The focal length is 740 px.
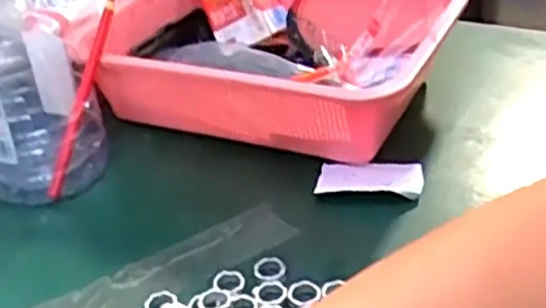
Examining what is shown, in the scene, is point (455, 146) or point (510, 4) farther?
point (510, 4)

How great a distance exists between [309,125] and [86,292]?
0.631 ft

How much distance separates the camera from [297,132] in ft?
1.804

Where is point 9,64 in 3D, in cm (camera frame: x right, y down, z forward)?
(-21.2, -7.2, 59.7)

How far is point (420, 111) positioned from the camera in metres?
0.597

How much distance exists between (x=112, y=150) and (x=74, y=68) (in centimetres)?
7.1

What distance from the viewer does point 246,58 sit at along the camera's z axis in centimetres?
64.0

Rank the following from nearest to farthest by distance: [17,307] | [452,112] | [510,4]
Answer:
1. [17,307]
2. [452,112]
3. [510,4]

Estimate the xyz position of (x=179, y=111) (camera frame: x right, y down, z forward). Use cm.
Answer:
(-7.5, -3.4, 59.1)

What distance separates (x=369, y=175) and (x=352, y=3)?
0.216m

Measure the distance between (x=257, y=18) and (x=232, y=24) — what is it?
2.6cm

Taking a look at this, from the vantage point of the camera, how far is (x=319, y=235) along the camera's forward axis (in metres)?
0.501

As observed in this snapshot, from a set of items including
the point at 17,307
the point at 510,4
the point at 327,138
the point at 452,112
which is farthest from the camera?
the point at 510,4

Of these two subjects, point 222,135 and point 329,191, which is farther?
point 222,135

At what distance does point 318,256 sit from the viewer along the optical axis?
48.8 centimetres

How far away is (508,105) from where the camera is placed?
615 millimetres

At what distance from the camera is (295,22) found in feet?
2.233

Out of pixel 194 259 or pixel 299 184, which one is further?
pixel 299 184

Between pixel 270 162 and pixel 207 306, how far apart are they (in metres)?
0.169

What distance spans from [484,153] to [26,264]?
0.350 metres

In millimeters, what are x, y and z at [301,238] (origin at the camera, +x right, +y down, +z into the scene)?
(19, 57, 500)

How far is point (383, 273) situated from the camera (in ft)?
1.039

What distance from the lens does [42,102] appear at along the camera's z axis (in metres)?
0.609
